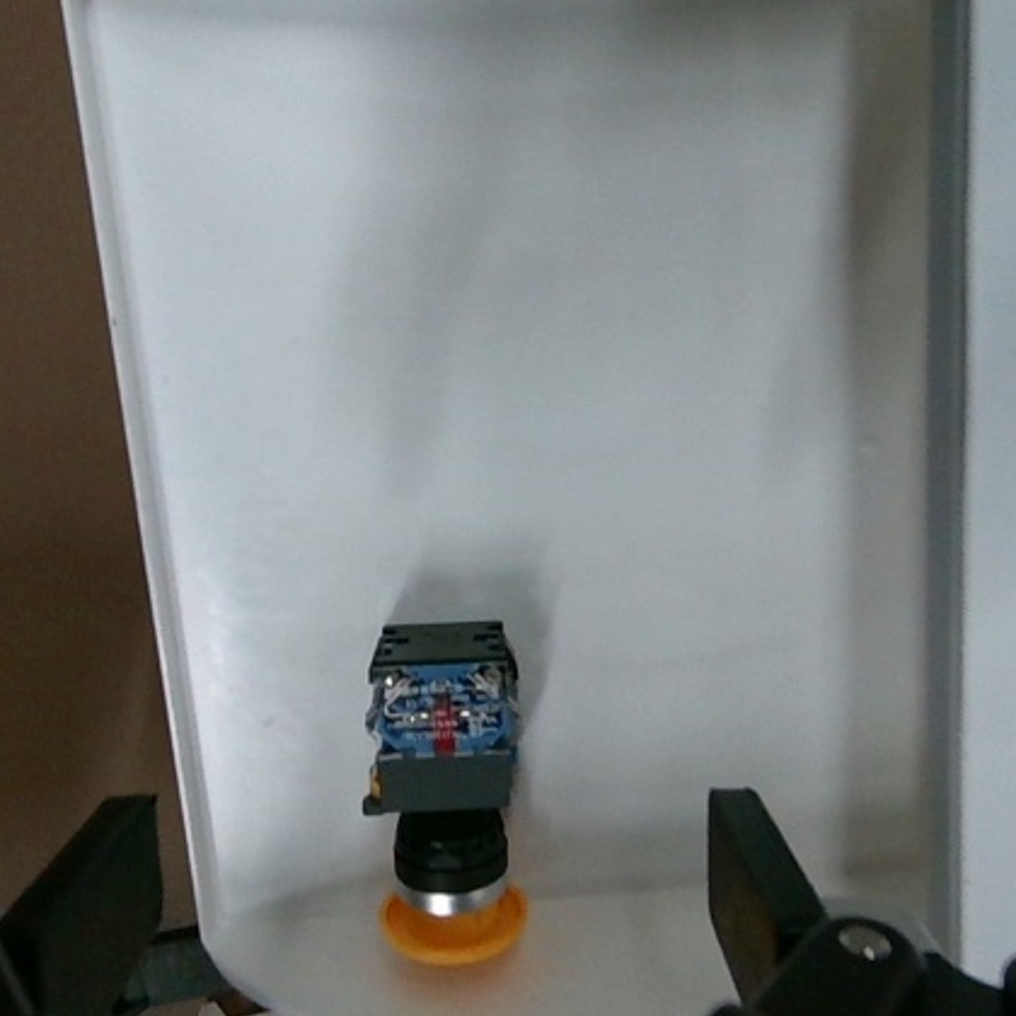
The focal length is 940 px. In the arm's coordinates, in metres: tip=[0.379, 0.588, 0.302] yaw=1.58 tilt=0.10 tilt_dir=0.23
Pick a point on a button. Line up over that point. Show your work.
Button: pixel (441, 768)
Spot straight below the gripper: (440, 667)
Gap right in the image ≈ 0.000 m
Gap up in the image ≈ -0.022 m
Image right, in the arm's axes = (cos(yaw), sin(yaw)) = (cos(1.58), sin(1.58)) = (-0.009, 1.000)
Image up, in the arm's axes = (-sin(yaw), cos(yaw)) = (-1.000, -0.009)
Move = gap right × image right + gap up × image up = 0.000 × (-0.009, 1.000) + (-0.022) × (-1.000, -0.009) = (0.022, 0.000) m
Target = tip + move = (0.379, 0.588) + (0.022, 0.000) = (0.401, 0.588) m
Distance to move = √(0.022² + 0.000²) = 0.022 m
Lined up to begin with (within 0.02 m)? 0.022 ≥ 0.02, so no
